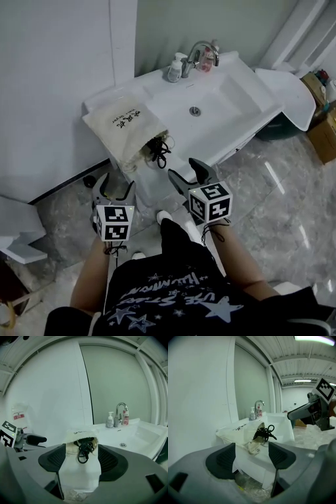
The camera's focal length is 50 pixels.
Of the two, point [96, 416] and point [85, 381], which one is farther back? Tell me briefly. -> Point [96, 416], I'd say.
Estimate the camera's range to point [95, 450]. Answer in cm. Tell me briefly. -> Roughly 23.1 centimetres from the viewpoint.
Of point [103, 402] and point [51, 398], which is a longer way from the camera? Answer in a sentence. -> Point [103, 402] is deeper.
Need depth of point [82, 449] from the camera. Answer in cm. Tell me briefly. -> Close to 22.7 centimetres.
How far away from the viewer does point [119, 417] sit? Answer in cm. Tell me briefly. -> Somewhere near 50.3 centimetres.
